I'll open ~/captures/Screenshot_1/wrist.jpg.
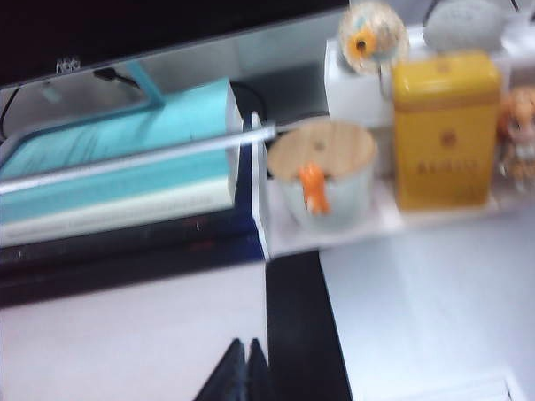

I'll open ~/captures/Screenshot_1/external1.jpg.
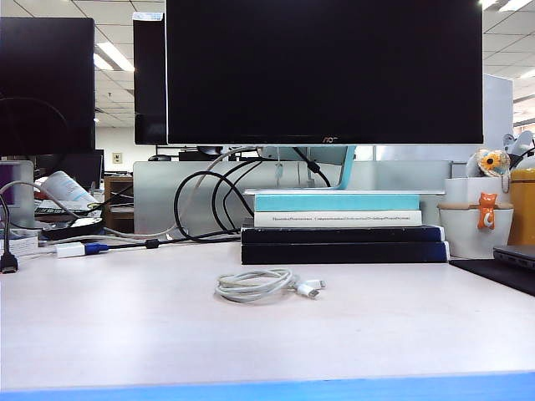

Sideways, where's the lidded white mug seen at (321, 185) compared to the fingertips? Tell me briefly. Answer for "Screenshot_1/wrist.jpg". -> That's 3.3 centimeters to the right.
